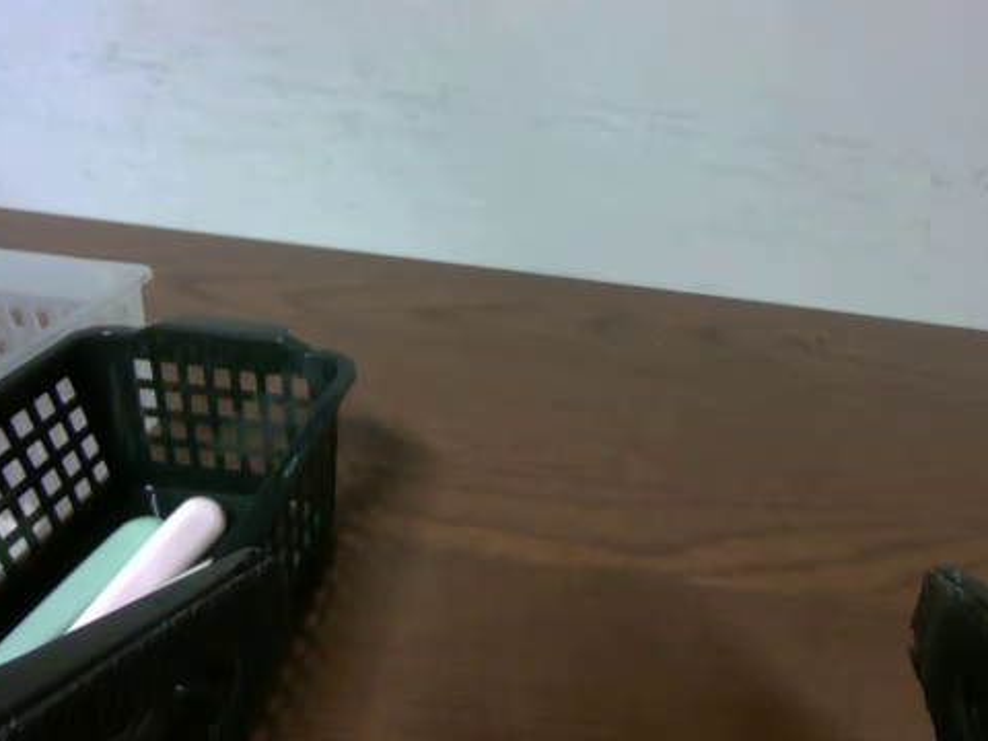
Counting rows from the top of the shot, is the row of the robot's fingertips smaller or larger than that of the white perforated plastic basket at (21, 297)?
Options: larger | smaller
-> larger
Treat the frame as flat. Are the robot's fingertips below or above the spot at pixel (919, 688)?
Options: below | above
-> above
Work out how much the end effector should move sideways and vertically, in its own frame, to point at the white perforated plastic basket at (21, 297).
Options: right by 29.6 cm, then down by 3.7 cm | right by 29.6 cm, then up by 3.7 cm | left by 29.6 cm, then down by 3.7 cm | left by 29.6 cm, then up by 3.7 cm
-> left by 29.6 cm, then down by 3.7 cm
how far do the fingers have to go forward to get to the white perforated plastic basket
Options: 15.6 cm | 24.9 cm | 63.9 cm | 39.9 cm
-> 24.9 cm
